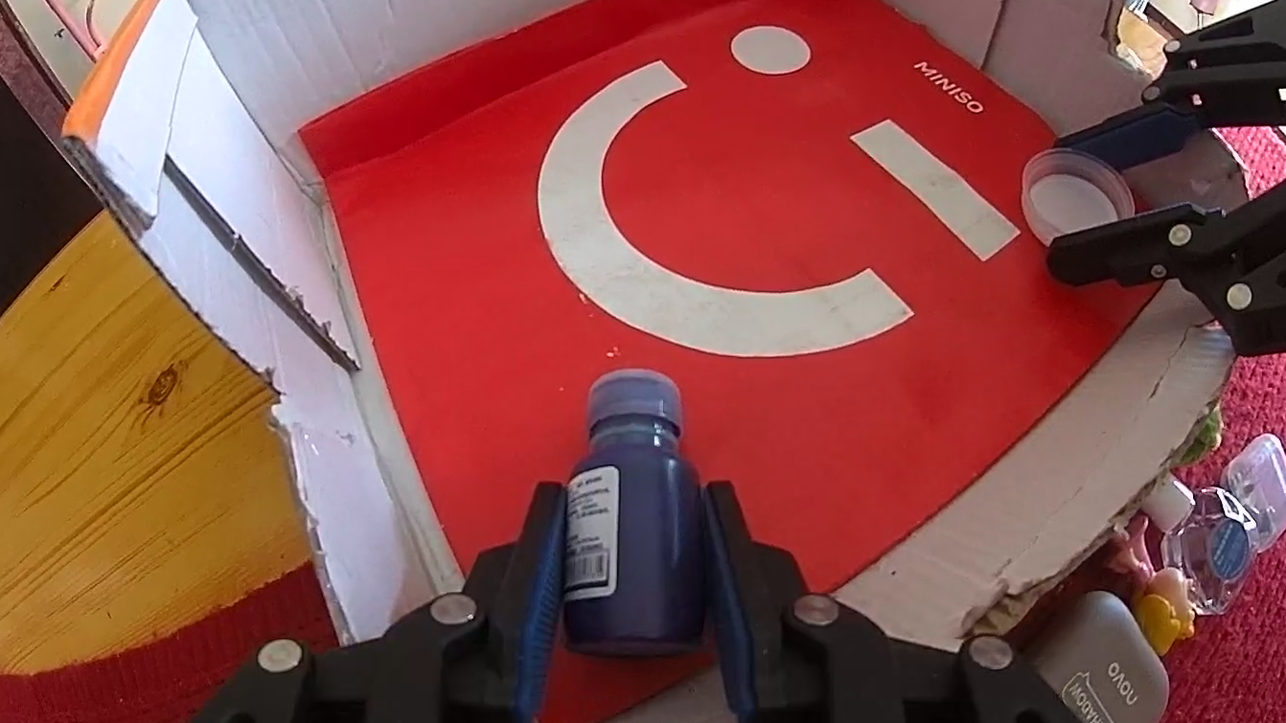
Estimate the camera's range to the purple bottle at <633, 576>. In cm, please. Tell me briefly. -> The z-distance from the camera to the purple bottle at <633, 576> is 9.3 cm.
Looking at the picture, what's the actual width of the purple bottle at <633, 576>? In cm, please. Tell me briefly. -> The real width of the purple bottle at <633, 576> is roughly 2.4 cm.
